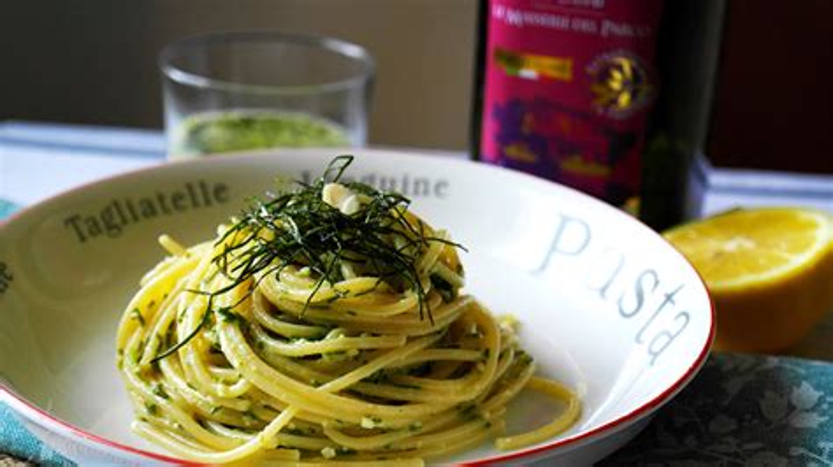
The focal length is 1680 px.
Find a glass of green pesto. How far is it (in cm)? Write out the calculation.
Position in the image: (264, 92)
Endpoints: (164, 95), (371, 88)
Size in pixels = sqrt((371 - 164)^2 + (95 - 88)^2) = 207 px
Actual size: about 8.2 cm
Distance from the camera = focal length * actual size / size in pixels = 1680 * 8.2 / 207 = 66.6 cm
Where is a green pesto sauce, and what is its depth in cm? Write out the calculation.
Position in the image: (255, 132)
Endpoints: (180, 134), (343, 130)
Size in pixels = sqrt((343 - 180)^2 + (134 - 130)^2) = 163 px
Actual size: about 6.4 cm
Distance from the camera = focal length * actual size / size in pixels = 1680 * 6.4 / 163 = 66.0 cm
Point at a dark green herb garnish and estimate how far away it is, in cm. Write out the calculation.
Position in the image: (327, 241)
Endpoints: (215, 258), (457, 244)
Size in pixels = sqrt((457 - 215)^2 + (258 - 244)^2) = 242 px
Actual size: about 6.7 cm
Distance from the camera = focal length * actual size / size in pixels = 1680 * 6.7 / 242 = 46.5 cm
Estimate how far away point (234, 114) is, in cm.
65.8
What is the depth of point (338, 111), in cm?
66.6
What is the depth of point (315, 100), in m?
0.65
